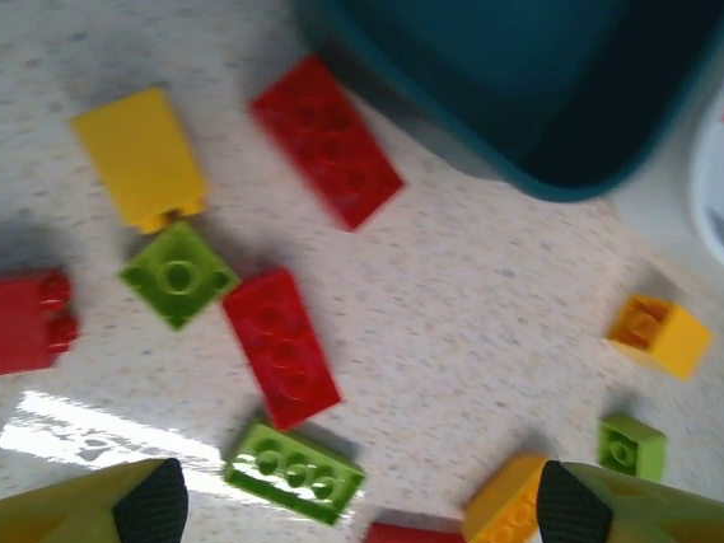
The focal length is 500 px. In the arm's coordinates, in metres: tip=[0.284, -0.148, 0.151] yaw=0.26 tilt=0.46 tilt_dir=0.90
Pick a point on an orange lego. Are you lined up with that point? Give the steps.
Orange lego: pixel (500, 515)
Where the gripper would land: (256, 333)
Gap right in the picture ≈ 0.125 m
Gap up in the picture ≈ -0.113 m
Picture right, in the arm's axes = (cos(yaw), sin(yaw)) = (cos(0.26), sin(0.26)) = (0.966, 0.257)
Picture up, in the arm's axes = (-sin(yaw), cos(yaw)) = (-0.257, 0.966)
Move = gap right × picture right + gap up × picture up = 0.125 × (0.966, 0.257) + (-0.113) × (-0.257, 0.966) = (0.150, -0.077) m
Goal = tip + move = (0.284, -0.148) + (0.150, -0.077) = (0.434, -0.225) m
Distance to move = √(0.150² + (-0.077)²) = 0.169 m
Lined up (within 0.02 m)? 0.169 ≥ 0.02, so no
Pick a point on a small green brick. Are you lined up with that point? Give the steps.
Small green brick: pixel (630, 445)
Where the gripper would land: (256, 333)
Gap right in the picture ≈ 0.214 m
Gap up in the picture ≈ -0.089 m
Picture right, in the arm's axes = (cos(yaw), sin(yaw)) = (cos(0.26), sin(0.26)) = (0.966, 0.257)
Picture up, in the arm's axes = (-sin(yaw), cos(yaw)) = (-0.257, 0.966)
Move = gap right × picture right + gap up × picture up = 0.214 × (0.966, 0.257) + (-0.089) × (-0.257, 0.966) = (0.230, -0.031) m
Goal = tip + move = (0.284, -0.148) + (0.230, -0.031) = (0.514, -0.179) m
Distance to move = √(0.230² + (-0.031)²) = 0.232 m
Lined up (within 0.02 m)? 0.232 ≥ 0.02, so no
